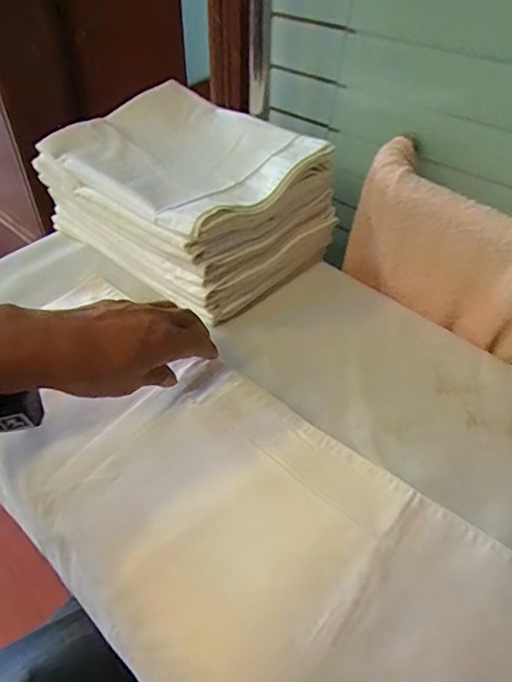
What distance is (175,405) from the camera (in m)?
0.46

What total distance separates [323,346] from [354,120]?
361 mm

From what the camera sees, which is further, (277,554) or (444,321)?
(444,321)

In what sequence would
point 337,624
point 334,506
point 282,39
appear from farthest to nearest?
point 282,39 → point 334,506 → point 337,624

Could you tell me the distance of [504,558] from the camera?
0.38 metres

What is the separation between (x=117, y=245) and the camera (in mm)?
572

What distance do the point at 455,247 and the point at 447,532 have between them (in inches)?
10.27

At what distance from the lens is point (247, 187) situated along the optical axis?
20.99 inches

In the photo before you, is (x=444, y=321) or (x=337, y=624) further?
(x=444, y=321)

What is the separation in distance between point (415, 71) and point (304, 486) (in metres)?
0.60

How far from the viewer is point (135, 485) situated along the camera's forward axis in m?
0.41

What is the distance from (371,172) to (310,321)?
16.6 centimetres

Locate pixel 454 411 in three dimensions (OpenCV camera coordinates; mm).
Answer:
(184, 65, 477)

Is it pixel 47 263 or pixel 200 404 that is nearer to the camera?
pixel 200 404

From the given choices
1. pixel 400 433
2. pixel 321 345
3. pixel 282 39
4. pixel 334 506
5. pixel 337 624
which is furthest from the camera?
pixel 282 39

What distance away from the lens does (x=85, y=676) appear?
50.5 cm

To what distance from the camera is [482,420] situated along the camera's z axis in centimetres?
47.3

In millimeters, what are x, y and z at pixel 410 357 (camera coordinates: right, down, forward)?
(156, 17, 521)

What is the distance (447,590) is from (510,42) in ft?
2.55

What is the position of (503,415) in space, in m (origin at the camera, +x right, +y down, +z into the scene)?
(0.229, 0.069, 0.479)

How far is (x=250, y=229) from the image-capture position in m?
0.51

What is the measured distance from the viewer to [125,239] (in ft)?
1.81

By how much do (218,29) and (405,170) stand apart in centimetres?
44.2
